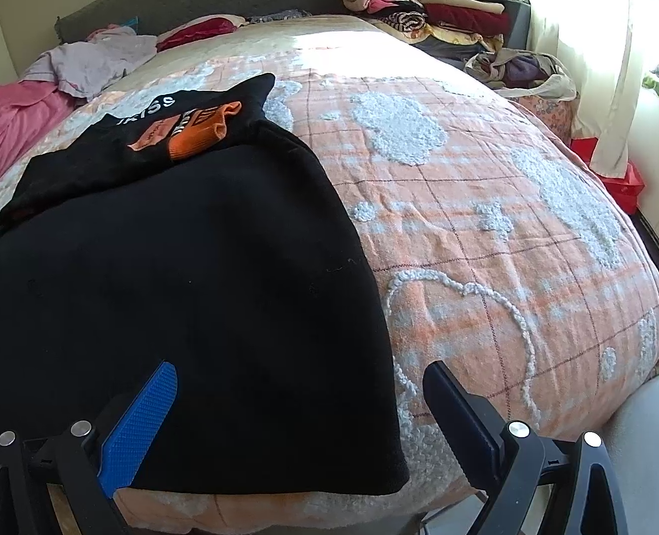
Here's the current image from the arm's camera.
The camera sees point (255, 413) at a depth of 12 cm.
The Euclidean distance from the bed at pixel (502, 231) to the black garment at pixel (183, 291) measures 20 cm.
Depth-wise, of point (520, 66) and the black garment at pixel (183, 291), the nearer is the black garment at pixel (183, 291).
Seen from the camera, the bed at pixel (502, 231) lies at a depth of 18 cm.
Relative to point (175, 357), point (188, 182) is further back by 8 cm.
